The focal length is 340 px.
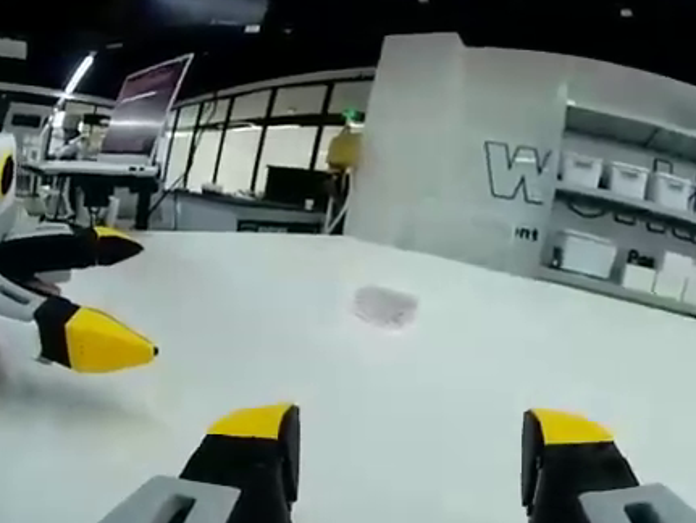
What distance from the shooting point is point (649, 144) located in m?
1.713

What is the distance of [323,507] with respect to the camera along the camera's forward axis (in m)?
0.117

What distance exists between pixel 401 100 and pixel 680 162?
2.540m

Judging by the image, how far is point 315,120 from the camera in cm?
400.2

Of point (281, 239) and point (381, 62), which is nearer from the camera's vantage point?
point (281, 239)

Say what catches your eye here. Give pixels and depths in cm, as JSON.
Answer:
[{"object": "bag", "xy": [385, 305], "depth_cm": 38.1}]

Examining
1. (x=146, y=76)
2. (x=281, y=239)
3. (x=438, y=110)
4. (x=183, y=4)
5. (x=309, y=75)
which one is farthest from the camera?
(x=309, y=75)

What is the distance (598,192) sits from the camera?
5.520 feet

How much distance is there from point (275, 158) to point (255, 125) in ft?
2.333

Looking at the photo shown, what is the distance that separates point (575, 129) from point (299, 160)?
124.04 inches

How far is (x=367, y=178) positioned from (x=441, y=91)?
1.029 m

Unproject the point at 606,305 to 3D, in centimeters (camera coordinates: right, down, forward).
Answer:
(61.4, 11.3, 64.2)

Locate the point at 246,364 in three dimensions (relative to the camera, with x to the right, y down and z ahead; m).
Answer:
(-0.076, 0.074, 0.234)

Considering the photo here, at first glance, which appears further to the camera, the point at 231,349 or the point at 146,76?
the point at 146,76

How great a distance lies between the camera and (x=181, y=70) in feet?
1.802

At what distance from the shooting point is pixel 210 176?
4.944 m

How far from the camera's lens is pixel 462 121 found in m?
2.602

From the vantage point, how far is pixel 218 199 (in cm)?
229.5
